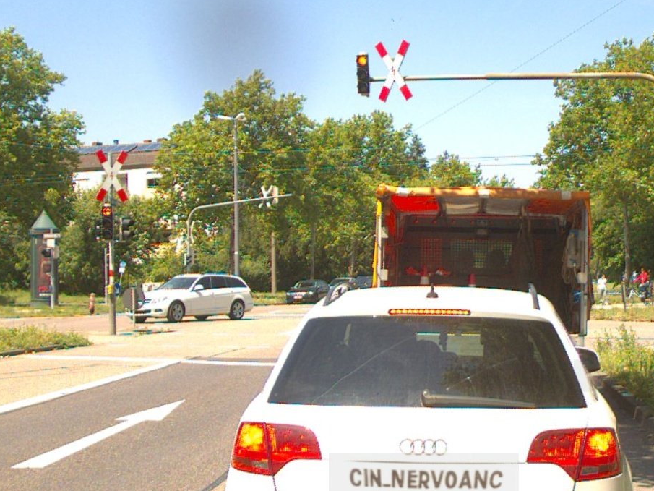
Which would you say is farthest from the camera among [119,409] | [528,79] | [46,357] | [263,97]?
[263,97]

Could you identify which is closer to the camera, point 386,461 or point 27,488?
point 386,461

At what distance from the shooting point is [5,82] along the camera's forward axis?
236 ft

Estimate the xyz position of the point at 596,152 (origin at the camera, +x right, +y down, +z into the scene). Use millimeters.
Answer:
(15901, -5250, 67933)

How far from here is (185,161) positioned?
73856mm

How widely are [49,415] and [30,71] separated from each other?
201ft

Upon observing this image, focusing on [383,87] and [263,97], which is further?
[263,97]

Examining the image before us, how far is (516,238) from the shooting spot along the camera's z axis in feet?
48.7

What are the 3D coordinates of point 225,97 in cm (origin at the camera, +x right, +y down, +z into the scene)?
(-653, -923, 7761)

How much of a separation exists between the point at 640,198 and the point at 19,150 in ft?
121

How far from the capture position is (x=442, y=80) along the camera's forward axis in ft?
83.3

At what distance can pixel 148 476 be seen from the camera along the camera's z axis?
8850 mm

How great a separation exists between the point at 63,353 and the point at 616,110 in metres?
43.6

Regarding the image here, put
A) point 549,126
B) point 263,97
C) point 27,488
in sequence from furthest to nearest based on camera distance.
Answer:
point 263,97
point 549,126
point 27,488

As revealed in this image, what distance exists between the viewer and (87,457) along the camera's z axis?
9.87m

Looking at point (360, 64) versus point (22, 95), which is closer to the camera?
point (360, 64)

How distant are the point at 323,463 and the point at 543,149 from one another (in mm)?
65609

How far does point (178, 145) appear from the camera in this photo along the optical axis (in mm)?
75185

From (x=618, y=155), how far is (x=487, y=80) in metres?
41.0

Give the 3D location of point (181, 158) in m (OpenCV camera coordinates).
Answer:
(-9.09, -5.23, 74.72)

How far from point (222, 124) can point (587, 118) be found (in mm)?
24633

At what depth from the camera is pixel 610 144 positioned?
2531 inches

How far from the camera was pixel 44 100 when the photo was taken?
249 ft
